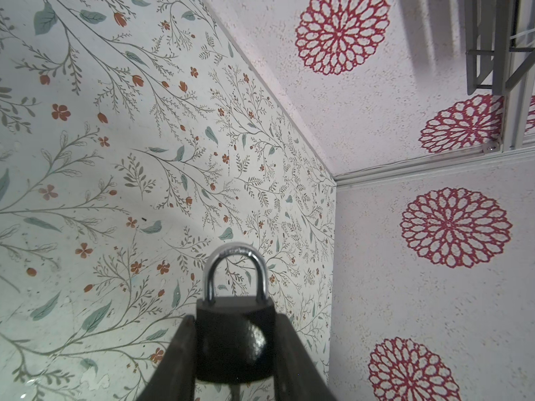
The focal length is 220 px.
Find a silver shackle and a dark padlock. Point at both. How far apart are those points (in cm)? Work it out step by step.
Silver shackle: pixel (236, 248), depth ≈ 9.2 cm
Dark padlock: pixel (234, 320), depth ≈ 8.3 cm
Offset in the image plane ≈ 2.3 cm
Depth offset = 9.2 − 8.3 = 0.9 cm
Total distance = √(offset in the image plane² + depth offset²) = √(2.3² + 0.9²) = 2.5 cm
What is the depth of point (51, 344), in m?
0.206
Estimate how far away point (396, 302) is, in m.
0.594
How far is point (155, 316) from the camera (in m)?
0.277
